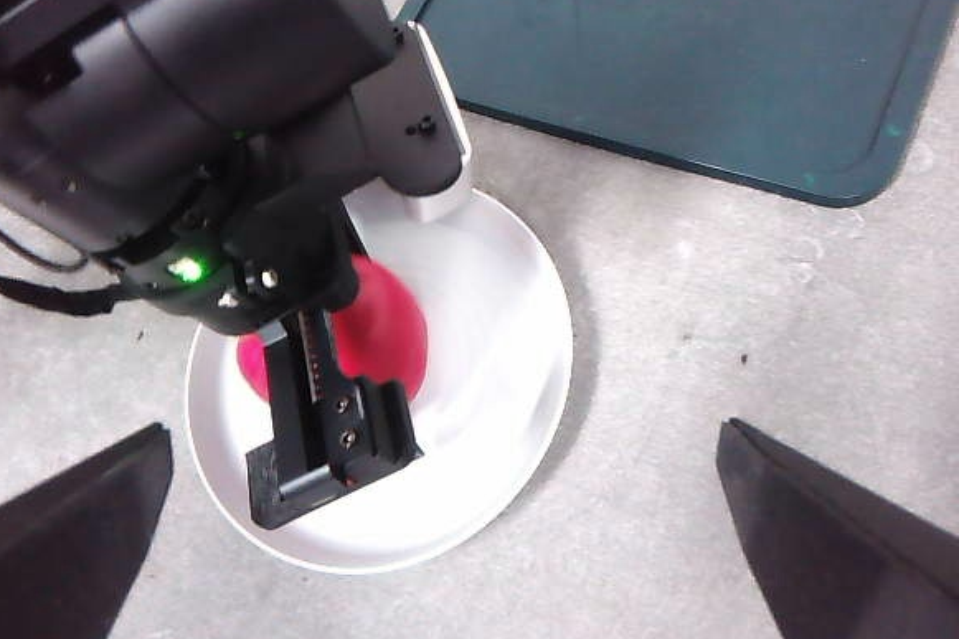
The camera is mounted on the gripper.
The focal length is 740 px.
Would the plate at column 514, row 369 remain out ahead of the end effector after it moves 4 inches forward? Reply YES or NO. YES
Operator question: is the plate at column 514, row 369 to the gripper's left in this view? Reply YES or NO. NO
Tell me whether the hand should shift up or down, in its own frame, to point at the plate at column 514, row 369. down
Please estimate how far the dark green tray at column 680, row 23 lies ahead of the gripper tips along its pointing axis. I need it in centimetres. 29.6 centimetres
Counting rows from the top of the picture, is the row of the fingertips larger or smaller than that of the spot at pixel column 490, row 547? smaller
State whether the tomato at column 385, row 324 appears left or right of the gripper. left
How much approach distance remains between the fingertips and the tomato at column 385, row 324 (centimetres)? 16.7 centimetres
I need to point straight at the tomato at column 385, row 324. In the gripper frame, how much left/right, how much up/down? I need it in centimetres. left 2.4 centimetres, down 5.8 centimetres
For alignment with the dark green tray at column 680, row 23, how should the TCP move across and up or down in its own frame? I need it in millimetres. right 120 millimetres, up 50 millimetres
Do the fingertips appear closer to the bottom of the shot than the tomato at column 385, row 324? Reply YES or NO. YES
